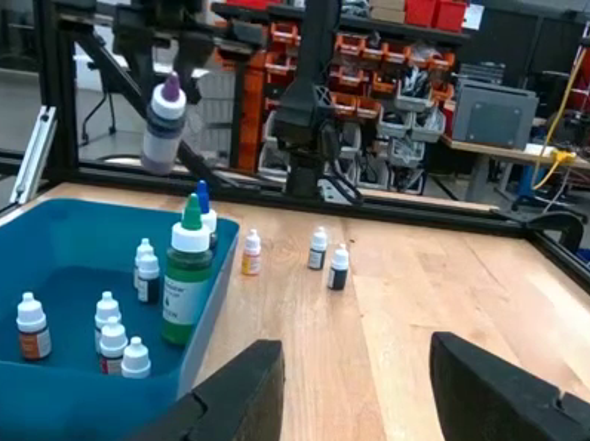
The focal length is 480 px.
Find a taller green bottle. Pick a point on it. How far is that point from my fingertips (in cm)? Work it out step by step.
Where the fingertips would meet: at (359, 350), depth ≈ 10.9 cm
Taller green bottle: at (189, 261), depth ≈ 34.7 cm
Forward = object depth − fingertip depth = 34.7 − 10.9 = 23.8 cm
Right of the fingertips ≈ -10.0 cm
Down from the fingertips ≈ -2.4 cm
Total distance = √(forward² + right² + down²) = √(23.8² + (-10.0)² + (-2.4)²) = 25.9 cm
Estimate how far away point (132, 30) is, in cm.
40.6
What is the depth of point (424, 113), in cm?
221.5
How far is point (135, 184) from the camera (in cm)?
71.3
